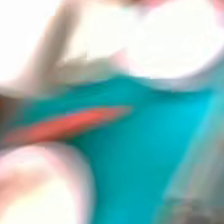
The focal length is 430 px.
(1) Quick one: depth of the point at (99, 153)? Round it.
Solution: 51cm
(2) depth of the bowl at (169, 34)
Round it.
Solution: 48cm
(3) Going by depth from the camera, is the point at (21, 26) the nearer one relative to the plate at (11, 212)? Answer yes or no.
Solution: Yes
(4) Distance of the point at (11, 31) from the lens? Round it.
Solution: 24cm
(5) which of the point at (156, 169) and the point at (117, 119) does the camera see from farther away
Solution: The point at (117, 119)
(6) How far away does the point at (91, 220) sit from the point where this was shot? Round it.
Solution: 46cm
